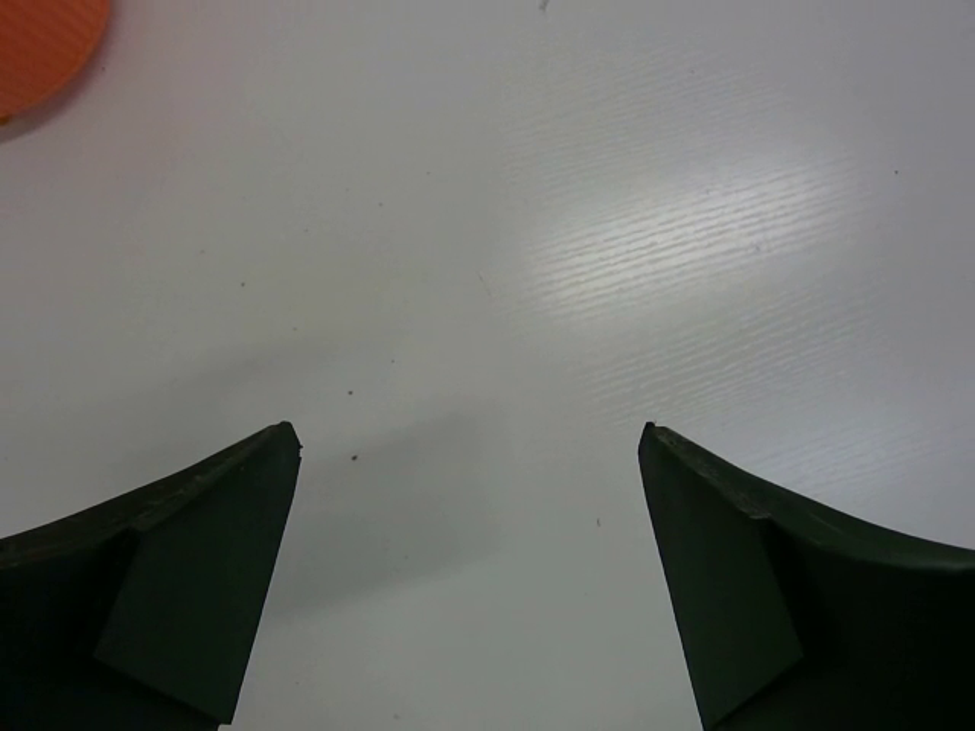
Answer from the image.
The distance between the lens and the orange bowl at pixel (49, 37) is 24 centimetres.
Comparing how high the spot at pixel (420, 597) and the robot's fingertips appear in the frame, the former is lower.
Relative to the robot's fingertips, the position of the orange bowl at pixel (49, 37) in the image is higher.
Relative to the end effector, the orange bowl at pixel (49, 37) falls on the left.
